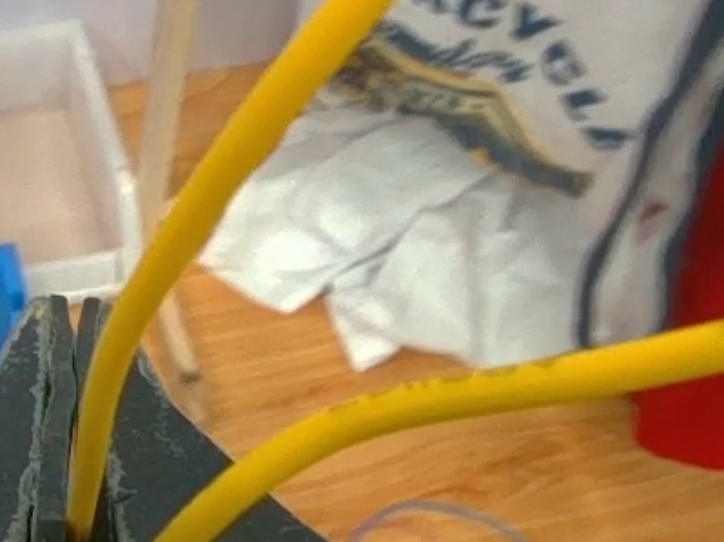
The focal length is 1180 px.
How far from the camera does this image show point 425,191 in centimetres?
75.3

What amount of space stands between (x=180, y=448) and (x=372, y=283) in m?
0.640

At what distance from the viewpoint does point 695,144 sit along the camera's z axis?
50.7cm

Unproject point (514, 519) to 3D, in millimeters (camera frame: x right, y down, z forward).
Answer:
(80, 140, 719)

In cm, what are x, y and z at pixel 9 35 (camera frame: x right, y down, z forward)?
(-22.8, -15.3, 73.3)

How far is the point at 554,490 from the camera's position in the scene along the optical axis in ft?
2.410

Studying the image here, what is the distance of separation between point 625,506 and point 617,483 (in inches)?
0.55

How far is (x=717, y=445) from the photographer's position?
592 mm

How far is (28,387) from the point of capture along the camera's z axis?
0.108m

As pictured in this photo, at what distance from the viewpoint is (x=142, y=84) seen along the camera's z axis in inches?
32.75

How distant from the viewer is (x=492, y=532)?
0.711 m

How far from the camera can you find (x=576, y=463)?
2.448ft

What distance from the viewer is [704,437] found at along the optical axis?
1.951 feet

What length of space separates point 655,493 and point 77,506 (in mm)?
696

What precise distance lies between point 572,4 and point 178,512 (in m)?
0.477

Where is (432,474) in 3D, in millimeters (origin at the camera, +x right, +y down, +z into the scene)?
(35, 117, 722)

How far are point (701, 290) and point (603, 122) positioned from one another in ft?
0.276
